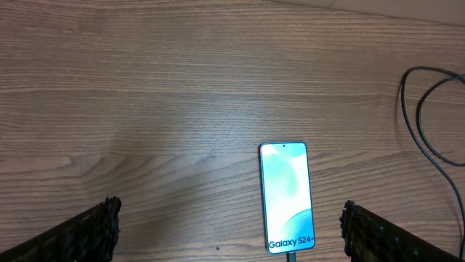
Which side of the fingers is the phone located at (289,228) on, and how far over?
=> Roughly 8.2 centimeters right.
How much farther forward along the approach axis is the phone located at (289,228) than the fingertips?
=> Roughly 17.4 centimeters ahead of the tips.
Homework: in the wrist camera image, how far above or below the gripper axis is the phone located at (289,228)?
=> Target offset 20.5 centimeters down.
